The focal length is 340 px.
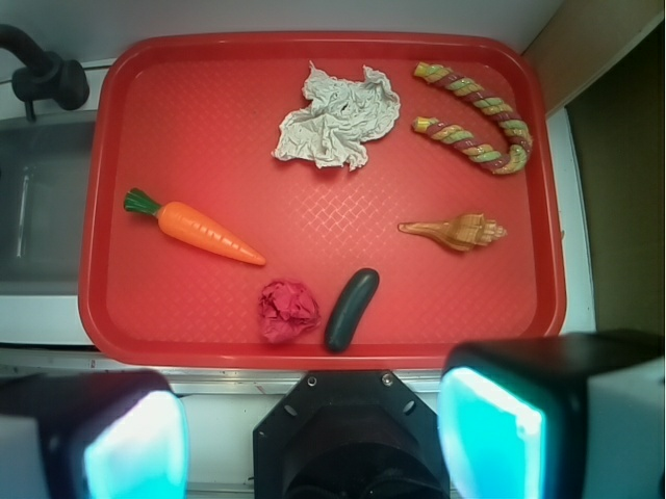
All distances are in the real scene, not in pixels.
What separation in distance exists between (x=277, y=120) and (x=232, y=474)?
12.08 inches

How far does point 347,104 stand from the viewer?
30.3cm

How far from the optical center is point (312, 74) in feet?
1.010

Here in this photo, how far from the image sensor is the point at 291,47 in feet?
1.015

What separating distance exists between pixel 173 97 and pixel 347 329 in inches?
10.25

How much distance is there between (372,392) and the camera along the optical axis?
26.4cm

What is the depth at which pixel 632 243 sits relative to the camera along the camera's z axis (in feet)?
0.857

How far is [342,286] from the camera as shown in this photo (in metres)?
0.290

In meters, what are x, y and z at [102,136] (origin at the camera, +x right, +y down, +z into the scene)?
(-0.189, -0.104, 0.291)

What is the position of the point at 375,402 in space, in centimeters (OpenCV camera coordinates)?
(4.5, 11.4, 26.1)

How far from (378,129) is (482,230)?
12.3 cm

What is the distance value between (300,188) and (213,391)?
18.6cm

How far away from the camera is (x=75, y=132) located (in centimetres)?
30.6

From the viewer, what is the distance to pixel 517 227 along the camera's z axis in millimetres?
300

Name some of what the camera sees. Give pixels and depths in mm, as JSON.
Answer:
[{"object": "tray", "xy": [146, 104], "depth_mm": 308}, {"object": "shell", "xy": [460, 232], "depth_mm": 273}]
